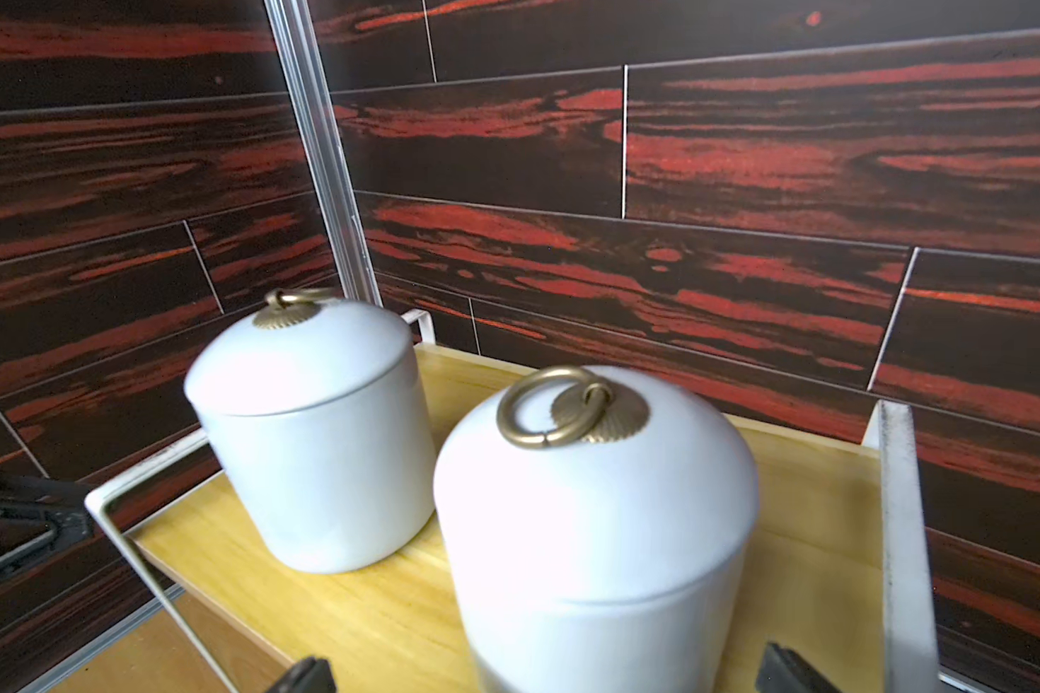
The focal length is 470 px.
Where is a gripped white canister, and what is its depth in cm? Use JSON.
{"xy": [307, 399], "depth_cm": 14.6}
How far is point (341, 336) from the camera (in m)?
0.160
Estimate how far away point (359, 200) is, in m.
0.657
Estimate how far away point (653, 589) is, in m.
0.088
